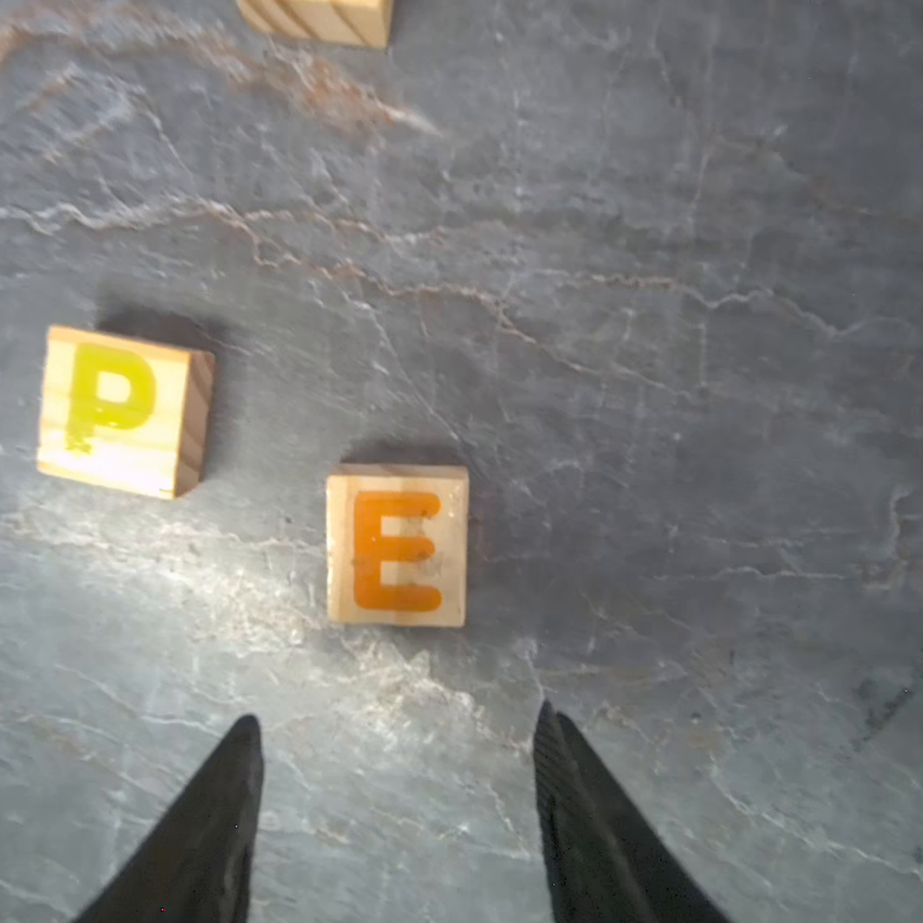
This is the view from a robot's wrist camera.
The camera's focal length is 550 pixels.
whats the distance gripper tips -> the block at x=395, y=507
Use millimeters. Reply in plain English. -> 41 mm from the fingertips.
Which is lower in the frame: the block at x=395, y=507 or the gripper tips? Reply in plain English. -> In the frame, the gripper tips appear lower than the block at x=395, y=507.
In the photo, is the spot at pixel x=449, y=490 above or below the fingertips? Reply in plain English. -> In the photo, the spot at pixel x=449, y=490 is above the fingertips.
